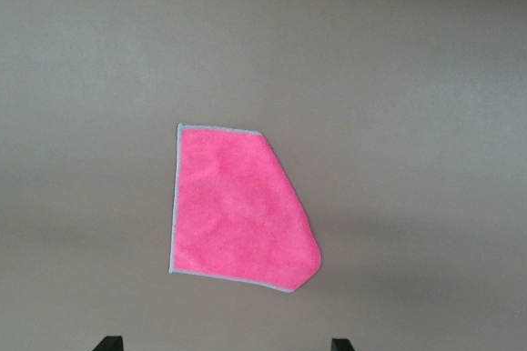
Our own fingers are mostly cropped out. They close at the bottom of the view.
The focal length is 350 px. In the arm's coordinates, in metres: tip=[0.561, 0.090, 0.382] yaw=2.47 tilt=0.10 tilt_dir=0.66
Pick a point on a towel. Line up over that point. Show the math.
Towel: at (240, 229)
Where the gripper would land: (250, 203)
Offset right in the image: about -0.015 m
Offset up in the image: about -0.040 m
Image right, in the arm's axes = (cos(yaw), sin(yaw)) = (cos(2.47), sin(2.47)) = (-0.783, 0.622)
Image up, in the arm's axes = (-sin(yaw), cos(yaw)) = (-0.622, -0.783)
Move = offset right * image right + offset up * image up = -0.015 * (-0.783, 0.622) + (-0.040) * (-0.622, -0.783) = (0.037, 0.022) m
New position = tip + move = (0.561, 0.090) + (0.037, 0.022) = (0.598, 0.112) m
Length of the move = sqrt(0.037^2 + 0.022^2) = 0.043 m
Lined up before the move (within 0.02 m)? 0.043 >= 0.02, so no
